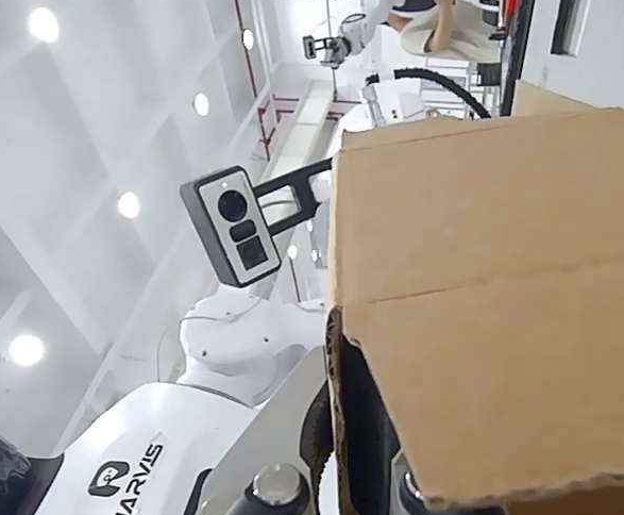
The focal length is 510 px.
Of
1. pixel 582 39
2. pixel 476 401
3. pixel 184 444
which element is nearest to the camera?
pixel 476 401

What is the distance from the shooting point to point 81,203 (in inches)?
205.66

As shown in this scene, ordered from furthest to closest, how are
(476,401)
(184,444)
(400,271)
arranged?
(184,444) > (400,271) > (476,401)

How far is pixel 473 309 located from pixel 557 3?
0.894 meters

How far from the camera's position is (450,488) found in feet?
0.227

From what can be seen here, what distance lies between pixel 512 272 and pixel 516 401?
3.8cm

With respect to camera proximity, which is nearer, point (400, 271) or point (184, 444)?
point (400, 271)

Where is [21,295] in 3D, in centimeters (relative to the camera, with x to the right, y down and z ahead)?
(-242.3, 34.9, 466.2)

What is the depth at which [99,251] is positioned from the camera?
5227 millimetres

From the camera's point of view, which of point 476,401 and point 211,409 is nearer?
point 476,401

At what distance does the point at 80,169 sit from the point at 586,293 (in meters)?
5.675

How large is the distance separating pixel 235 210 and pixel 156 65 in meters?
6.246

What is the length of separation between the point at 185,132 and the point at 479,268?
21.412 ft

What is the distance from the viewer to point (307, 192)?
36.1 cm

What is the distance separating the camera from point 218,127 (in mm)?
6871

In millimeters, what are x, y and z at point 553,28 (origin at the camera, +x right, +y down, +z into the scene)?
(383, -367, 846)

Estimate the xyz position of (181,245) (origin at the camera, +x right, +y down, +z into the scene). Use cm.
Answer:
(-138.4, -7.9, 581.4)

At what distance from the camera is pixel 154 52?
6028 mm

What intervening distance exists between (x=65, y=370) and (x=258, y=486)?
209.65 inches

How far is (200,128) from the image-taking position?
21.601 feet

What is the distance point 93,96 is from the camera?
17.986 feet

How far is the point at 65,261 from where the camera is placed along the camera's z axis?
4935mm
